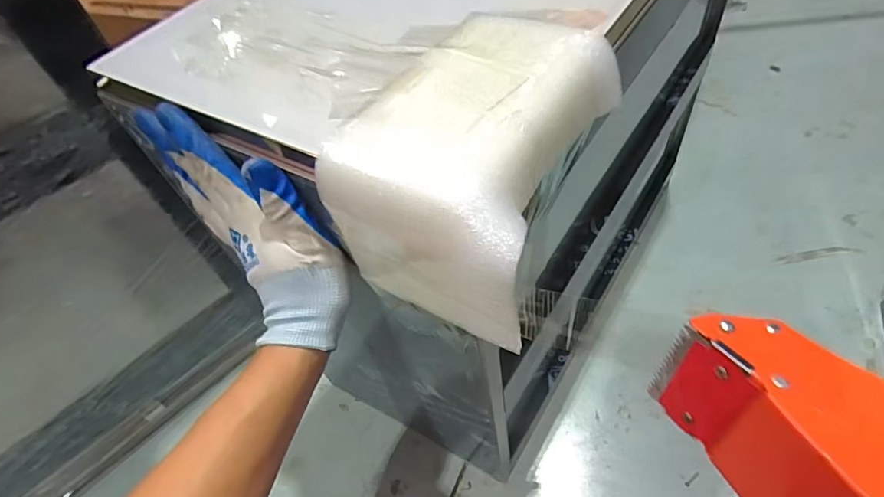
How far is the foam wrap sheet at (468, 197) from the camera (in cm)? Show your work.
Opposite edges: (518, 16), (404, 302)
True size: about 20.6 cm
Size in the image = sqrt((518 - 404)^2 + (302 - 16)^2) = 308 px
Focal length: about 470 px
Distance = focal length * true size / size in the image = 470 * 20.6 / 308 = 31.4 cm
